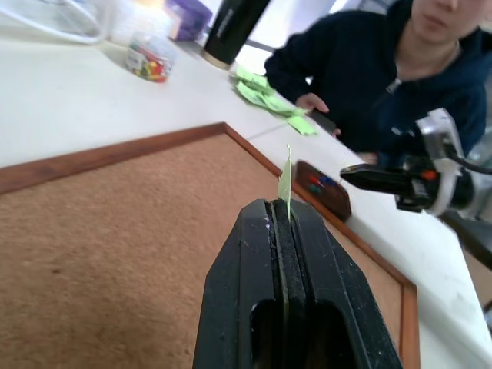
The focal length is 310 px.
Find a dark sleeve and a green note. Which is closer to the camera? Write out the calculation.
Dark sleeve: pixel (301, 59), depth ≈ 84.4 cm
Green note: pixel (297, 123), depth ≈ 63.1 cm
Compare the depths: 63.1 < 84.4
Closer to the camera: green note
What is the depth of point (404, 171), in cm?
34.1
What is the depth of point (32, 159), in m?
0.203
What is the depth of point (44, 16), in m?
0.323
